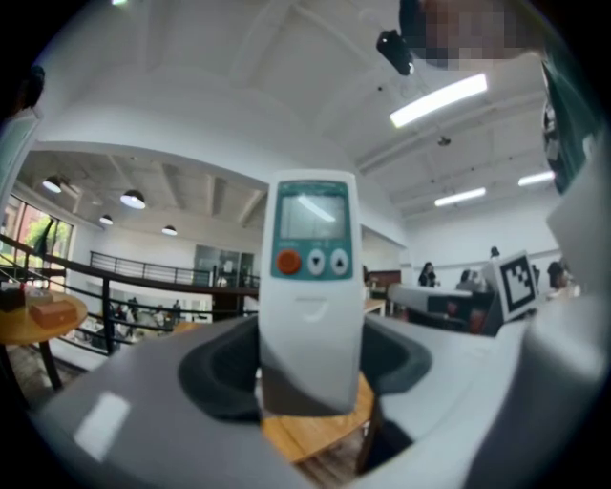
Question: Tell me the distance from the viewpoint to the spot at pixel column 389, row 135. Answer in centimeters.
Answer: 210.8

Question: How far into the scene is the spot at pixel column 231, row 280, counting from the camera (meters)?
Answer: 7.279

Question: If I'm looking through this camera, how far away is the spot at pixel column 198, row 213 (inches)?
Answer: 218.7

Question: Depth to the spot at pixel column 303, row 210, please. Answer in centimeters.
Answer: 7.8

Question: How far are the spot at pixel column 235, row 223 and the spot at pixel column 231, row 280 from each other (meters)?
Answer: 3.144

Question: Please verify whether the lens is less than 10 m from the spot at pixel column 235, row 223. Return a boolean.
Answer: True

